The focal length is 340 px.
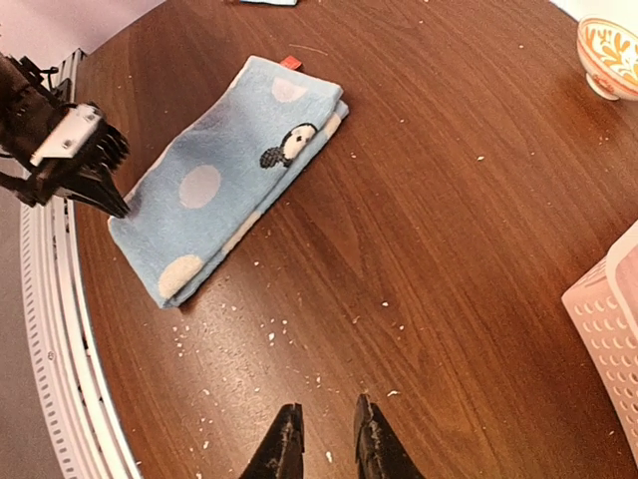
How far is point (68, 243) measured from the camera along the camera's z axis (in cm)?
33.3

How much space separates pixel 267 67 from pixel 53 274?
355mm

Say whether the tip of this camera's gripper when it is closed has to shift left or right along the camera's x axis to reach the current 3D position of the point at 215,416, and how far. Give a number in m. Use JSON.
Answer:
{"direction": "left", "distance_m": 0.090}

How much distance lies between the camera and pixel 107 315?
0.29 m

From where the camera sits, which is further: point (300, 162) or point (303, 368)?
point (300, 162)

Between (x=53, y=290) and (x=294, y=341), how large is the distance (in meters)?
0.31

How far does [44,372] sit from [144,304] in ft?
0.60

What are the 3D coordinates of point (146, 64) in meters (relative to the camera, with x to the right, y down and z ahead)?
(-0.268, -0.261, 0.416)

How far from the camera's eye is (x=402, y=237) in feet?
0.85

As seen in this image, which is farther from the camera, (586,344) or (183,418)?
(183,418)

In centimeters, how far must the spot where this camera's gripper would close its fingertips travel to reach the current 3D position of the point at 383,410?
15.3

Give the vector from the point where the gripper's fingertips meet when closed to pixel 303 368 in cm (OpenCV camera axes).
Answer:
(-1.7, 4.4, 15.0)

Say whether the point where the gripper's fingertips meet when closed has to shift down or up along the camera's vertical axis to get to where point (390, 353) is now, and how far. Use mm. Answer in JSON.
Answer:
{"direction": "down", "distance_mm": 30}

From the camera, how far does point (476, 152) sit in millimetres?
271

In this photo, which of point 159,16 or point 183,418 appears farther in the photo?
point 159,16

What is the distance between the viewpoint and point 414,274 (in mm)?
249

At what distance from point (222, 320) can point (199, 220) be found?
0.297 feet

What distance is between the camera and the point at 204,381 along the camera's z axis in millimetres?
252

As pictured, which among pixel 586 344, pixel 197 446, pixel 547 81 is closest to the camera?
pixel 586 344

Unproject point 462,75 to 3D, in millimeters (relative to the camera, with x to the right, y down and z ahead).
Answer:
(142, -167, 301)

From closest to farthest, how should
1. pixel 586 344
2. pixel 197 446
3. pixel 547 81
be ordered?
pixel 586 344 < pixel 197 446 < pixel 547 81

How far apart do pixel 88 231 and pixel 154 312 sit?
5.97 inches

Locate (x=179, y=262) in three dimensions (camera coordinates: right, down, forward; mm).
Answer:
(-123, 22, 272)

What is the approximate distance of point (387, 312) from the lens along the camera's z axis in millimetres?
244

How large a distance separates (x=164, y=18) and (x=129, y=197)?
37.6 centimetres

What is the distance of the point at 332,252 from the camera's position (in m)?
0.27

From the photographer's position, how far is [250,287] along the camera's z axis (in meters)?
0.27
